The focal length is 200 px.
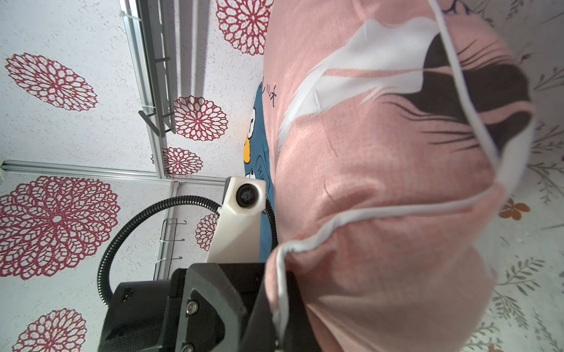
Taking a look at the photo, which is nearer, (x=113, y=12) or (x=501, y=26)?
(x=501, y=26)

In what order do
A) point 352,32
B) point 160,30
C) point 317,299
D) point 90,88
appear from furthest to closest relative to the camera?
point 90,88 → point 160,30 → point 352,32 → point 317,299

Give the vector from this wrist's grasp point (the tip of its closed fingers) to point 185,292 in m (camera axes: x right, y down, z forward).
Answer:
(-0.067, 0.028, 0.044)

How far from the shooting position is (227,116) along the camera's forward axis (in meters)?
0.706

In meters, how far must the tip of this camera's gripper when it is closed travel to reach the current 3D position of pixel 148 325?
0.151

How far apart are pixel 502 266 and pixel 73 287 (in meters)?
1.081

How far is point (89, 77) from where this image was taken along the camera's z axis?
1.741ft

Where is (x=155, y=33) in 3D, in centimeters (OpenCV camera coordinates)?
(-23.2, -24.1, 36.6)

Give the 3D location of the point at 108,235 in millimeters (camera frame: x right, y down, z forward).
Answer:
(-680, 232, 780)

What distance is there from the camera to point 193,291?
13.4 centimetres

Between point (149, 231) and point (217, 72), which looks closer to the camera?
point (217, 72)

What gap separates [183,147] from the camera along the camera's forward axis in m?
0.810

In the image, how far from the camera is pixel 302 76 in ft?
0.497

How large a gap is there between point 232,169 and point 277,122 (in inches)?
32.80

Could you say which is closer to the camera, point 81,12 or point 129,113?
point 81,12

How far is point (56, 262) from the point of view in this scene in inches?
27.25

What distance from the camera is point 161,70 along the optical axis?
420mm

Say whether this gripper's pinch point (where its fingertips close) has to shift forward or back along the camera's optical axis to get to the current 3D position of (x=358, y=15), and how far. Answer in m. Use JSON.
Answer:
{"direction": "forward", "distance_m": 0.024}

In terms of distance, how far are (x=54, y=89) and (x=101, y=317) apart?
0.691 meters

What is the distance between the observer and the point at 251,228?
0.576 ft

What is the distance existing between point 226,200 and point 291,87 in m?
0.107

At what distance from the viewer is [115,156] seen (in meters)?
0.806

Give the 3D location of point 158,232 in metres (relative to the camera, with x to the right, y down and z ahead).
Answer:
(-0.522, 0.239, 0.846)

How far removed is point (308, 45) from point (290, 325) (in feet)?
0.557

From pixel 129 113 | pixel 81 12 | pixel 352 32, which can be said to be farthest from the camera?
pixel 129 113

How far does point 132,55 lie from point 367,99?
0.591 meters

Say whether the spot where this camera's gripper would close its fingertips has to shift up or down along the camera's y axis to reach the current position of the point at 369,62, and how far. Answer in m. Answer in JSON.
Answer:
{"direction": "up", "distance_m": 0.104}
